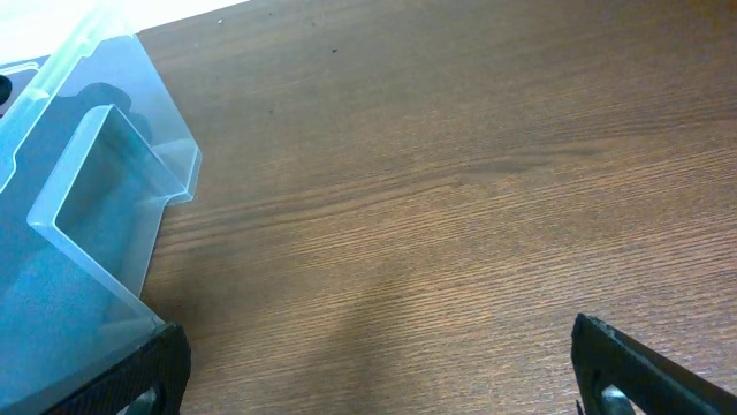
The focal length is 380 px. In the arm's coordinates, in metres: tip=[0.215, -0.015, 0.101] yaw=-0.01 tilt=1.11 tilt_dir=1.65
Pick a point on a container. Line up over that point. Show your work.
Container: at (104, 208)
Spot straight below the gripper: below the picture
Offset right in the picture ≈ -0.176 m
Offset up in the picture ≈ 0.109 m
Picture right, in the arm's axes = (cos(yaw), sin(yaw)) = (cos(-0.01), sin(-0.01)) = (1.000, -0.010)
Picture up, in the arm's axes = (-sin(yaw), cos(yaw)) = (0.010, 1.000)
Move = offset right · picture right + offset up · picture up = -0.176 · (1.000, -0.010) + 0.109 · (0.010, 1.000) = (-0.175, 0.111) m
Goal = tip + move = (0.215, -0.015) + (-0.175, 0.111) = (0.040, 0.096) m
Distance to move = √((-0.175)² + 0.111²) = 0.207 m
Already lined up (within 0.02 m)? 0.207 ≥ 0.02, so no
